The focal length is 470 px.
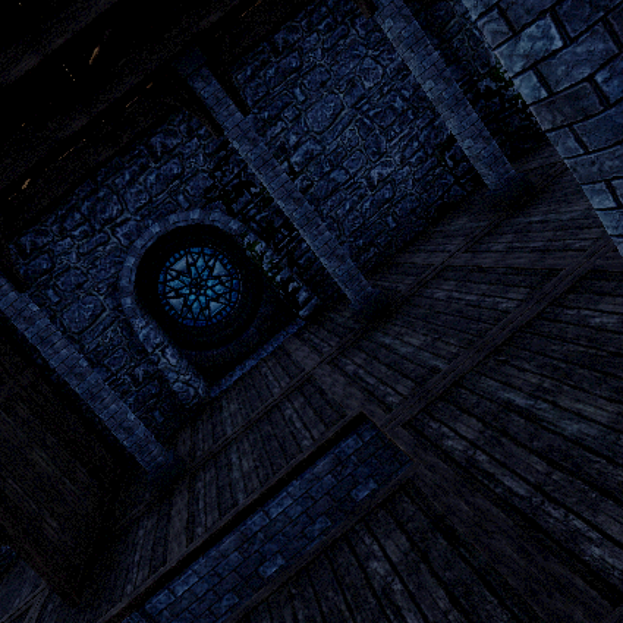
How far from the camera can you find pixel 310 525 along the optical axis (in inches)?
236

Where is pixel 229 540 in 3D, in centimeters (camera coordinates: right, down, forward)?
(-104, 282, 576)

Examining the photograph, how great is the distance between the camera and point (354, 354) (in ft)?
25.6

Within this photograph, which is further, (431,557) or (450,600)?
(431,557)

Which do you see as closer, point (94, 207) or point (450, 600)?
point (450, 600)

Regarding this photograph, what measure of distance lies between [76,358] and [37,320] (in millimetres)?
881

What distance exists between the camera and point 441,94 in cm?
831

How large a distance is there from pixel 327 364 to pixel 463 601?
5.08 m

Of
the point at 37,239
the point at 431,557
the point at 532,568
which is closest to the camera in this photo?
the point at 532,568

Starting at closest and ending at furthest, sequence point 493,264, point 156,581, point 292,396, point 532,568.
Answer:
point 532,568, point 156,581, point 493,264, point 292,396

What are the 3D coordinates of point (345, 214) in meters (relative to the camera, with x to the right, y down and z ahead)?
(0.72, -2.24, 11.00)

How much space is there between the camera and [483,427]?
4.51m

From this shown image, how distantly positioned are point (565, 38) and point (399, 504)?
364 cm

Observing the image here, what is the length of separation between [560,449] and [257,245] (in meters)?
7.65

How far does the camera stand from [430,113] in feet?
36.7

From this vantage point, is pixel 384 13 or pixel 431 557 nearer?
pixel 431 557

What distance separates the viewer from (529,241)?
7248 mm

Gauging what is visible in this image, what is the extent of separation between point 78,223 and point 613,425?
31.9 ft

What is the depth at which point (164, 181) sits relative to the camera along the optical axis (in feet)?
32.6

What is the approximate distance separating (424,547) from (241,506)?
2823 millimetres

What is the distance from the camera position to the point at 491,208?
9.48 meters

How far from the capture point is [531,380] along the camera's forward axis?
4648 millimetres

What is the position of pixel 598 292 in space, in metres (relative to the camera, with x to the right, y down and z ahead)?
(2.87, -0.20, 5.17)
